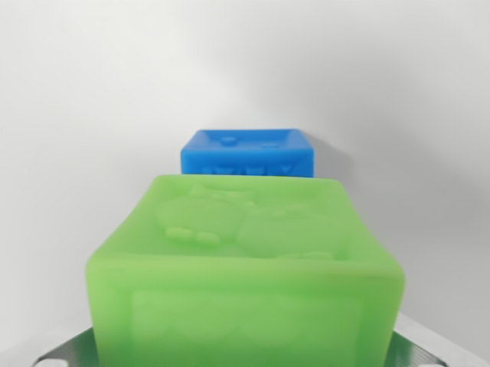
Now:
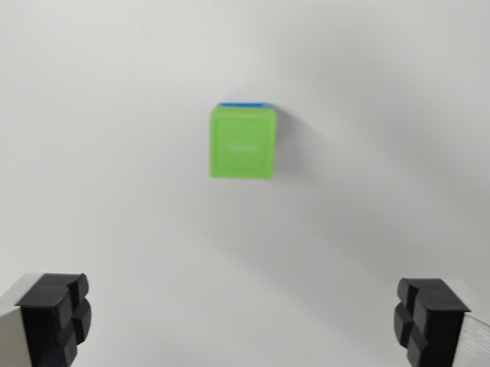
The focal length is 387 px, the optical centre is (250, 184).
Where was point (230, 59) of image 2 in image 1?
[222, 39]
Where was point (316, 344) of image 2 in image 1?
out of view
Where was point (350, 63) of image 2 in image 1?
[474, 46]
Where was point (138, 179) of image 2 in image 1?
[44, 276]
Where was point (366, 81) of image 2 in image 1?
out of view
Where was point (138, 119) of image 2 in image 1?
[36, 164]
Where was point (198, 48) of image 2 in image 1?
[153, 17]
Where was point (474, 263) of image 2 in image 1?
out of view
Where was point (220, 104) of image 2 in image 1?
[201, 133]
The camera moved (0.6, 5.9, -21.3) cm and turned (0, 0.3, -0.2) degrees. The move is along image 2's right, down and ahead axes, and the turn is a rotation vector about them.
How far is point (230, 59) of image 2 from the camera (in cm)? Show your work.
Same point in image 1: (222, 39)
Lens distortion: small
Corrected for the turn = (222, 39) rotated by (0, -0.3, 0.2) degrees = (220, 39)
Disparity in y = 39 − 59 = -20 px
Pixels from centre = 39 − 184 = -145 px
Depth = (focal length × move down − pixels from centre × move ahead) ÷ disparity = (387 × 5.9 − (-145) × (-21.3)) ÷ (-20) = (2283.3 − 3088.5) ÷ (-20) = -805.2 ÷ (-20) = 40.3 cm
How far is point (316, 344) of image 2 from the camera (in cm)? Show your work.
Same point in image 1: out of view, so can't triangulate
Depth ≈ 50.3 cm
